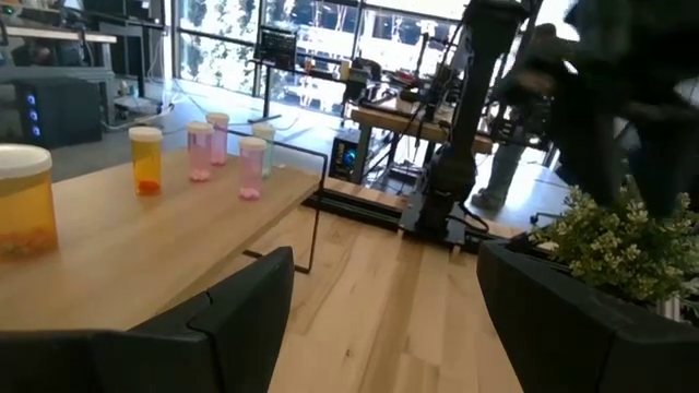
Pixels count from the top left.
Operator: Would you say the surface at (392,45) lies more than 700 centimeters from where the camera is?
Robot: no
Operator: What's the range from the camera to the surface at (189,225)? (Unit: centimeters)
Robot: 30.4 centimeters
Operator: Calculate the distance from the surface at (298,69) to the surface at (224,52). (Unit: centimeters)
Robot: 101.8 centimeters
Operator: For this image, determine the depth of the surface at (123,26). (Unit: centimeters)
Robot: 353.3 centimeters
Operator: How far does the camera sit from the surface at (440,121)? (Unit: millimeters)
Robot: 1921 millimeters
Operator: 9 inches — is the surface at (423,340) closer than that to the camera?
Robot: no
